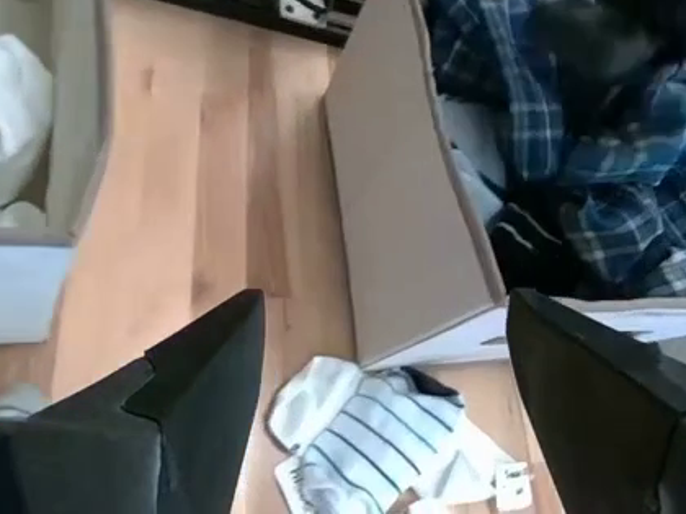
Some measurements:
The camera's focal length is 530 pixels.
axial distance tip to the blue-white striped garment at (366, 426) = 22.4 cm
axial distance tip to the boxes at (389, 172) = 27.3 cm
tool-frame up/down offset to the blue-white striped garment at (366, 426) = 22.9 cm down
